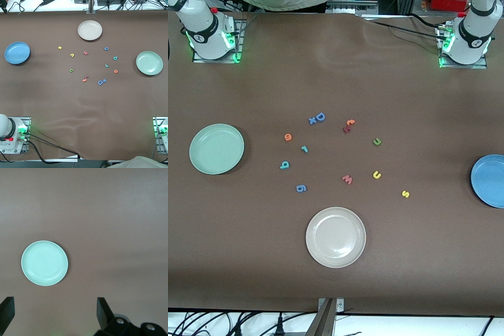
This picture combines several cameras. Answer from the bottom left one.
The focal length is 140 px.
### I'm curious how wide the green plate at (44, 263) is. I need it in millimeters. A rough figure will do.
199 millimetres

### Give me the range from the camera to the green plate at (44, 263). I need it in millimeters. A rough figure will do.
613 millimetres

